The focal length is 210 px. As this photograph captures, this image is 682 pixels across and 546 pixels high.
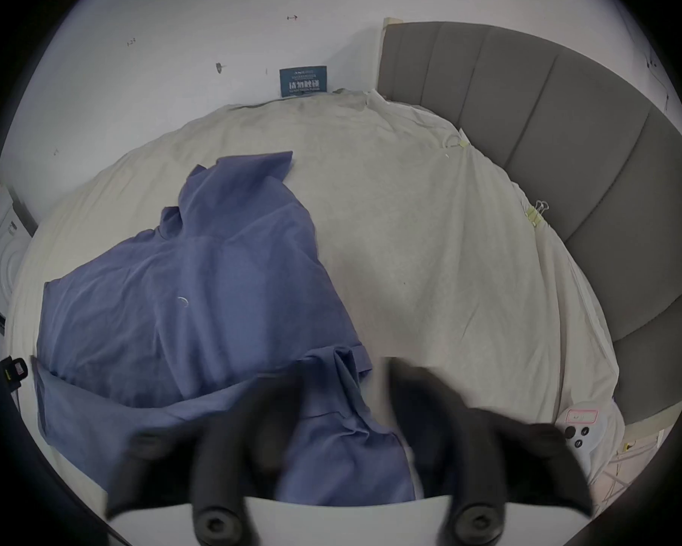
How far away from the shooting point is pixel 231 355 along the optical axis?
149 mm

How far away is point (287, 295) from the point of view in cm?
16.3

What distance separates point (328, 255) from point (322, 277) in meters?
0.034

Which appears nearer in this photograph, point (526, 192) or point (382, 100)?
point (526, 192)

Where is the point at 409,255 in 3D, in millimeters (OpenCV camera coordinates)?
(64, -17, 194)

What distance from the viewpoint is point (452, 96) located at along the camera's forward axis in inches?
11.99

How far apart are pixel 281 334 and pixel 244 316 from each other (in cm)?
3.9

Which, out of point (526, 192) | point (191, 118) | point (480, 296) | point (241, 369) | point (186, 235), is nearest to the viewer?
point (241, 369)

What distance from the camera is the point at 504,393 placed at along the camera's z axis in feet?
0.430

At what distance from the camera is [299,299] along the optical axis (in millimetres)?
157

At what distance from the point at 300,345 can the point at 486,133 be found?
43.3 cm

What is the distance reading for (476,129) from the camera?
0.286 meters

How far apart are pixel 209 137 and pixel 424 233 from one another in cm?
52.0

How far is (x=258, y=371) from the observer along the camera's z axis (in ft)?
0.469

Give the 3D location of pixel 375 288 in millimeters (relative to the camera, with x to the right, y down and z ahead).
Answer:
(29, 13, 179)

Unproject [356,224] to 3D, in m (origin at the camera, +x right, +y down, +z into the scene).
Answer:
(0.016, -0.050, 0.214)

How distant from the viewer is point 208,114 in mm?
566

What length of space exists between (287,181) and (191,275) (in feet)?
0.534

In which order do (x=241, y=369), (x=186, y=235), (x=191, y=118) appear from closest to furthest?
1. (x=241, y=369)
2. (x=186, y=235)
3. (x=191, y=118)

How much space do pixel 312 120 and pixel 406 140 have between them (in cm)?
20.9

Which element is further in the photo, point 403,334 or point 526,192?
point 526,192

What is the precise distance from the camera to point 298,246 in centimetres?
17.4

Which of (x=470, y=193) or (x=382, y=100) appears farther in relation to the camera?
(x=382, y=100)
